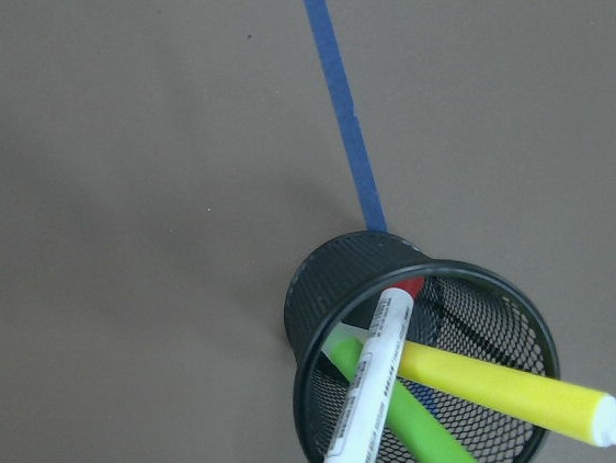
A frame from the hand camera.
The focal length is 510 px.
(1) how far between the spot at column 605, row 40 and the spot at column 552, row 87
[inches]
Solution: From the spot at column 605, row 40 to the spot at column 552, row 87 it is 1.4 in.
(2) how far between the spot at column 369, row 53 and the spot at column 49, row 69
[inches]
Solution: From the spot at column 369, row 53 to the spot at column 49, row 69 it is 5.8 in.
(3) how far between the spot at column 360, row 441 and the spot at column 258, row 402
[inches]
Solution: From the spot at column 360, row 441 to the spot at column 258, row 402 it is 4.6 in.
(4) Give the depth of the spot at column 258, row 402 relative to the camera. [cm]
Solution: In this image, the depth of the spot at column 258, row 402 is roughly 26.3 cm.
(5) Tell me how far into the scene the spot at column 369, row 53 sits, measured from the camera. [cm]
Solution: The distance between the lens and the spot at column 369, row 53 is 24.4 cm.
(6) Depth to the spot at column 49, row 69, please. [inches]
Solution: The depth of the spot at column 49, row 69 is 9.0 in.
